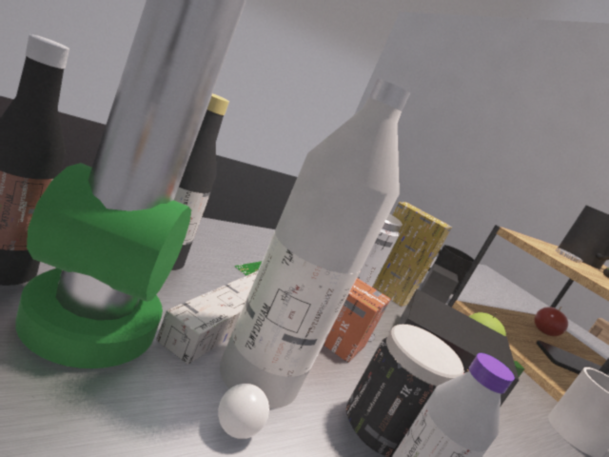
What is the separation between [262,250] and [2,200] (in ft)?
1.37

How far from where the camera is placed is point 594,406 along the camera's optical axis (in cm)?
54.4

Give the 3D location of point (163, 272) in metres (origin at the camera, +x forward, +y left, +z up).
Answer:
(0.375, 0.129, -0.040)

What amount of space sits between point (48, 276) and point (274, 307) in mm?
215

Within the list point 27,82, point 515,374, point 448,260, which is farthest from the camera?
point 448,260

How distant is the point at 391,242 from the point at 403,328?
11.85 inches

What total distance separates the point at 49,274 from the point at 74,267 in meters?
0.08

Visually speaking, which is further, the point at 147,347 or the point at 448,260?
the point at 448,260

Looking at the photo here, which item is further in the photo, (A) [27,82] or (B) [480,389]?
(A) [27,82]

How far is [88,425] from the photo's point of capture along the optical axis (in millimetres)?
307

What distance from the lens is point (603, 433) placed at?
21.32 inches

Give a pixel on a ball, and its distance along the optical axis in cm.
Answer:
(244, 410), 33.2 cm

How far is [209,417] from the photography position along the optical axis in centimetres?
35.8

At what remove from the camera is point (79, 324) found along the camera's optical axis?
0.35m

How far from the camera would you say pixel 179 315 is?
15.98 inches

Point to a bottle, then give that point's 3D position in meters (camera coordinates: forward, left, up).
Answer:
(461,414), at (0.316, -0.120, -0.142)

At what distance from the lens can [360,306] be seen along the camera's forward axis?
50.5cm

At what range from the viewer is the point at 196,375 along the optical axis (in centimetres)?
39.6

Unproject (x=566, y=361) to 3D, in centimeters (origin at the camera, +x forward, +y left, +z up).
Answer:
(77.8, -49.4, -25.0)
